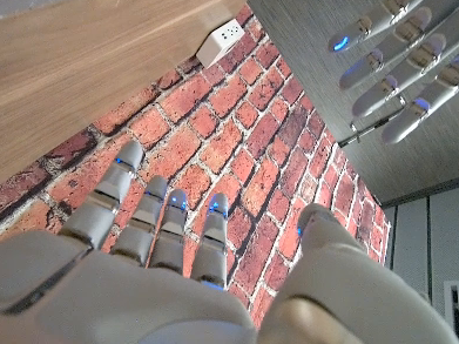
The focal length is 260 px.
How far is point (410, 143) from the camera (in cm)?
169.4
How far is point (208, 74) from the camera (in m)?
0.671
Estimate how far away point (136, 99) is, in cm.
52.8
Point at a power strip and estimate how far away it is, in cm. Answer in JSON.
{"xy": [222, 40], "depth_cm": 61.5}
